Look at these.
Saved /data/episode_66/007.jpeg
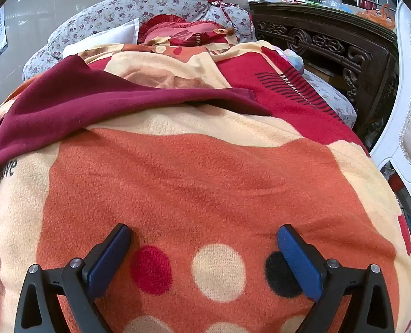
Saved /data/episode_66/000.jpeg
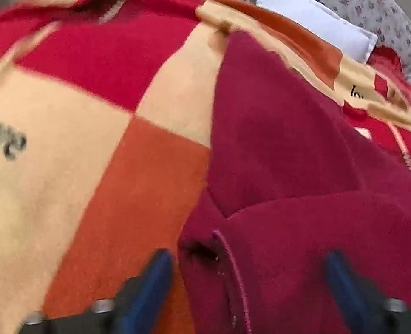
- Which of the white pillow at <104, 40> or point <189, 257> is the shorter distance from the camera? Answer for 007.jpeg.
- It looks like point <189, 257> is nearer.
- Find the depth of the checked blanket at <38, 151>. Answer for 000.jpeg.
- About 0.127 m from the camera.
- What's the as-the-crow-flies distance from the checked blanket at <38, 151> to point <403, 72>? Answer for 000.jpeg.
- 1.111 m
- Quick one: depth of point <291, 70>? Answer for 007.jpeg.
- I'd estimate 0.287 m.
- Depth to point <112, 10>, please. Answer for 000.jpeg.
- Its depth is about 0.293 m.
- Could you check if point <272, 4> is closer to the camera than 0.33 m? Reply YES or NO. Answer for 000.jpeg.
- NO
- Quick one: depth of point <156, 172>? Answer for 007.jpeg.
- 0.117 m from the camera.
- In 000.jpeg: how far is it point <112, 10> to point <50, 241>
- It comes to 0.312 m.
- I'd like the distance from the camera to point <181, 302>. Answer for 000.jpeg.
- Roughly 0.116 m.
